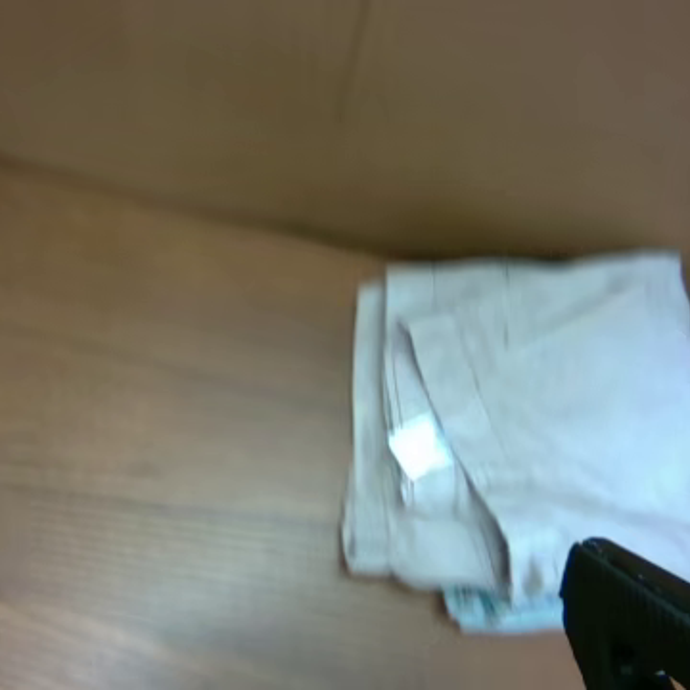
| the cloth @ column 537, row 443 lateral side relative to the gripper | Right |
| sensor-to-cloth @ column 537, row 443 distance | 44.9 centimeters |
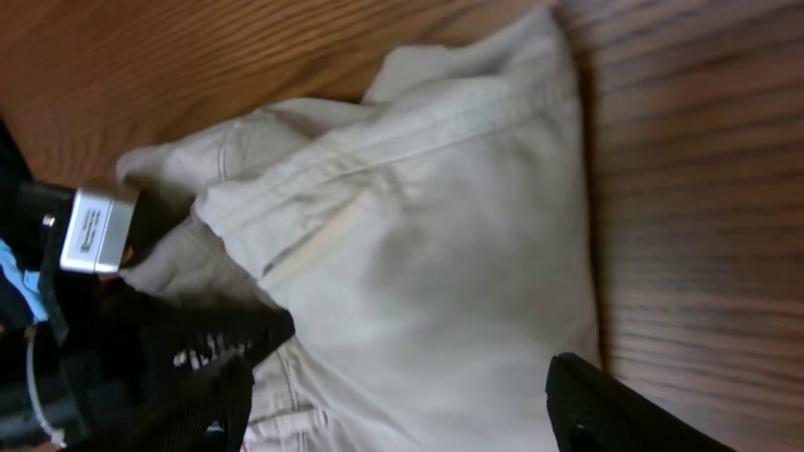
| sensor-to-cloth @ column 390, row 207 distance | 18.1 centimeters |
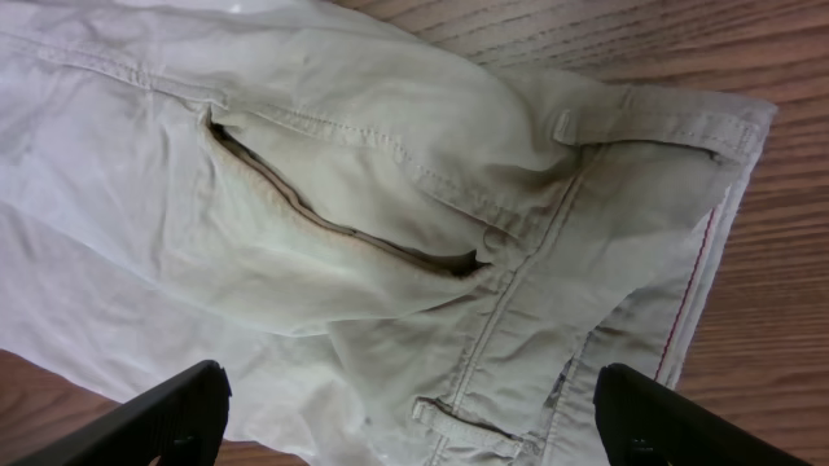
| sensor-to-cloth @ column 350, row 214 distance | 21.8 centimeters |
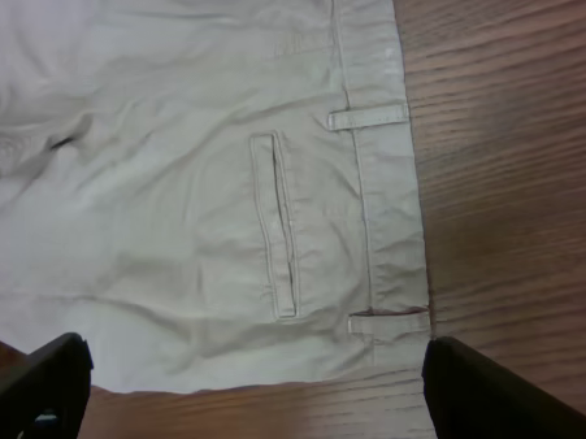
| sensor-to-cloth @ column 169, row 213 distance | 36.6 centimeters |
